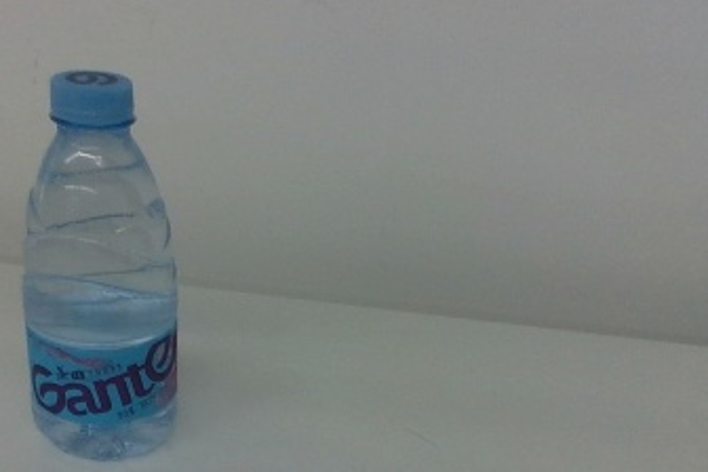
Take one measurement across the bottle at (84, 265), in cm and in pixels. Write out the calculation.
Physical size ≈ 6.0 cm
Edges: (26, 265), (173, 265)
Apparent size = 173 − 26 = 147 px
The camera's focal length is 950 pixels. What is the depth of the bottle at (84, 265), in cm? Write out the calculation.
Depth = focal length × physical size ÷ apparent size = 950 × 6.0 ÷ 147 = 38.8 cm
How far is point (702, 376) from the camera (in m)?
0.568
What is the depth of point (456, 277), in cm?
64.2
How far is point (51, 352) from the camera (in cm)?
39.5
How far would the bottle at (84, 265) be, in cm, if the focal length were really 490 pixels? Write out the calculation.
Depth = focal length × physical size ÷ apparent size = 490 × 6.0 ÷ 147 = 20.0 cm
